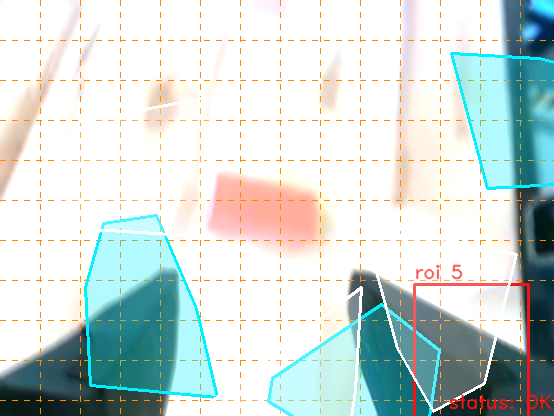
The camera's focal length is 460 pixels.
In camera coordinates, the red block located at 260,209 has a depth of 25.9 centimeters.
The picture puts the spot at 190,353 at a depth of 23.1 centimeters.
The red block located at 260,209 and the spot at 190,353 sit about 8.5 centimeters from each other.
